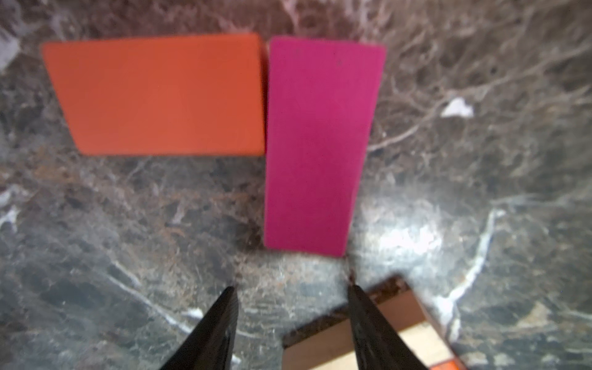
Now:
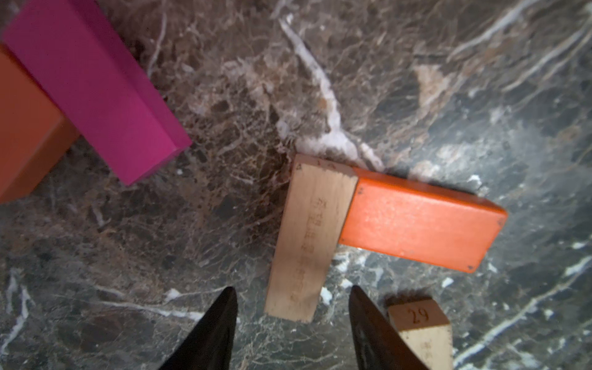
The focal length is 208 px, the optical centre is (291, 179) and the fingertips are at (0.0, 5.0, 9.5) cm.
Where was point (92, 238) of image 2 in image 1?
[152, 225]
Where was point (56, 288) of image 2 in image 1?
[61, 235]
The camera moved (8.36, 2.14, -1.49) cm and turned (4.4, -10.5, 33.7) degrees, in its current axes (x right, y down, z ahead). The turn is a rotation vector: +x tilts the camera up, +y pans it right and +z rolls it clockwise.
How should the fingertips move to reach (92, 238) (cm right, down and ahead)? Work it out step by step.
Match in image 1: (152, 225)
Lens distortion: small
Corrected for the turn = (152, 225) rotated by (-4.4, 10.5, -33.7) degrees = (245, 293)
Disparity in x = 245 - 92 = 153 px
Pixels from centre = 245 - 291 = -46 px
Depth = (focal length * move right - pixels from centre * move ahead) / disparity = (208 * 8.36 - (-46) * (-1.49)) / 153 = (1738.88 - 68.54) / 153 = 1670.34 / 153 = 10.9 cm
Right of the camera ~ -10.4 cm
Down from the camera ~ 2.9 cm
Offset = (right, down, depth) - fingertips = (-10.4, 2.9, 10.9) - (0.0, 5.0, 9.5) = (-10.4, -2.1, 1.4) cm
Between the fingers? no
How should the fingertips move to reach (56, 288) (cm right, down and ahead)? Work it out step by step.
Match in image 1: (61, 235)
Lens distortion: small
Corrected for the turn = (61, 235) rotated by (-4.4, 10.5, -33.7) degrees = (186, 340)
Disparity in x = 186 - 56 = 130 px
Pixels from centre = 186 - 291 = -105 px
Depth = (focal length * move right - pixels from centre * move ahead) / disparity = (208 * 8.36 - (-105) * (-1.49)) / 130 = (1738.88 - 156.45) / 130 = 1582.43 / 130 = 12.2 cm
Right of the camera ~ -13.8 cm
Down from the camera ~ 6.0 cm
Offset = (right, down, depth) - fingertips = (-13.8, 6.0, 12.2) - (0.0, 5.0, 9.5) = (-13.8, 1.0, 2.7) cm
Between the fingers? no
